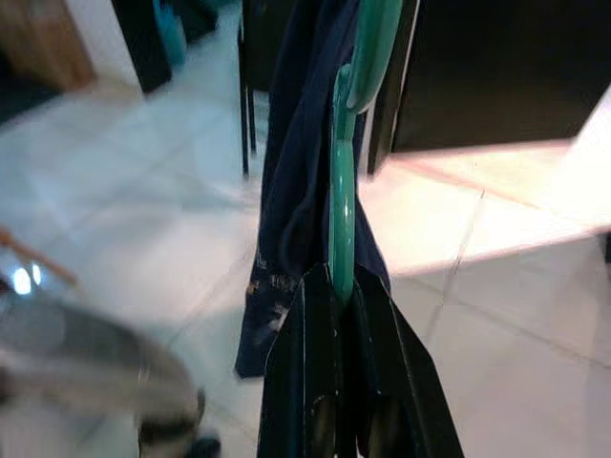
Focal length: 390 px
**So how far away from us is the point at x=399, y=83 in this picture?
A. 225.4 centimetres
B. 116.7 centimetres**
B

**how far away is the point at x=537, y=328 from the camera in this shot
A. 94.9 centimetres
B. 67.6 centimetres**
A

**am i right that the point at x=379, y=330 is further from camera than the point at x=101, y=443
A. Yes
B. No**
B

**Tell me the distance from the viewpoint to the point at x=596, y=367.
A. 88.5 centimetres
B. 141.1 centimetres**
A

**Tell me how far into the scene the point at x=527, y=340 sits, measured from the camera.
A. 58.5 centimetres
B. 93.3 centimetres
C. 148.8 centimetres**
B

**Depth estimate for the point at x=374, y=341, please.
A. 20.3 centimetres
B. 12.0 centimetres
C. 34.3 centimetres
D. 7.1 centimetres**
D

